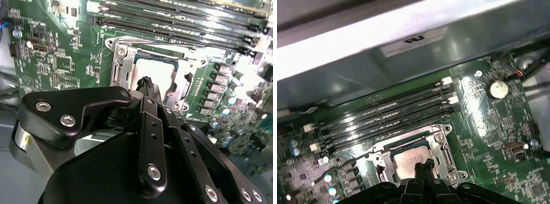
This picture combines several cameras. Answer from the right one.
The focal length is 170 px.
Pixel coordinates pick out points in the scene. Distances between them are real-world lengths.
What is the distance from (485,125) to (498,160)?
43 mm

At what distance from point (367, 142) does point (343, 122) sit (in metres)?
0.034

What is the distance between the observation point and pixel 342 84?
11.4 centimetres

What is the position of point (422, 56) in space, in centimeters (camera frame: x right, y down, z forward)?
(0.6, -3.1, 10.8)

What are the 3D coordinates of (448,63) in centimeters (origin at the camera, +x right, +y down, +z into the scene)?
(3.6, -4.2, 17.4)

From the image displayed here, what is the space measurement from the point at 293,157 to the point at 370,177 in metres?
0.089

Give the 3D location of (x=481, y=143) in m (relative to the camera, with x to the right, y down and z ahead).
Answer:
(0.078, 0.044, 0.189)

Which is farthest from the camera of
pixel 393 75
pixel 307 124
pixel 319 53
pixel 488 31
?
pixel 307 124

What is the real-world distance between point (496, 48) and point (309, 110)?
19.9 cm

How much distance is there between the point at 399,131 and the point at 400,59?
0.347 ft

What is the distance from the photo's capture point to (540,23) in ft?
0.414

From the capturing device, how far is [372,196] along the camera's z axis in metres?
0.092

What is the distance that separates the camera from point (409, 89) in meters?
0.185

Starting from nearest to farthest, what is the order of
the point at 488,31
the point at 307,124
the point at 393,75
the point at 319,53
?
the point at 319,53
the point at 488,31
the point at 393,75
the point at 307,124

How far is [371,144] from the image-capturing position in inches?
7.36

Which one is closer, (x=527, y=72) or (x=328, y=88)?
(x=328, y=88)

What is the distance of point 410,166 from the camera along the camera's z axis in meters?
0.180

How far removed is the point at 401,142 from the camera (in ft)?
0.611

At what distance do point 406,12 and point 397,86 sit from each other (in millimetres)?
123

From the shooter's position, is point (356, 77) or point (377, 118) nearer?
point (356, 77)

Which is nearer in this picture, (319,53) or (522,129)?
(319,53)

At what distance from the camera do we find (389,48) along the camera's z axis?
2.93 inches

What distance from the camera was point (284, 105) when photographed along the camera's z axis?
125mm
